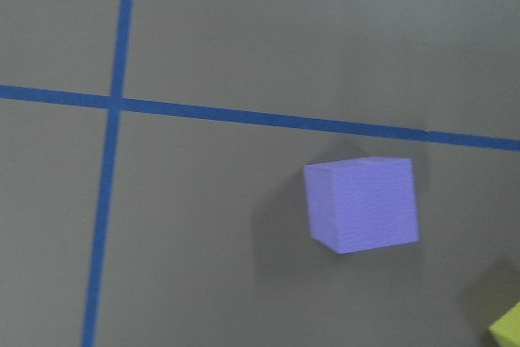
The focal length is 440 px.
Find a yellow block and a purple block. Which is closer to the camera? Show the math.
Yellow block: pixel (504, 330), depth ~ 37.7 cm
Purple block: pixel (360, 198), depth ~ 31.0 cm
Compare the depths: 31.0 < 37.7
Answer: purple block
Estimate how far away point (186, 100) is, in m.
0.35
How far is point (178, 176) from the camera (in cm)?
35.3
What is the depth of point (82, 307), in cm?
34.4
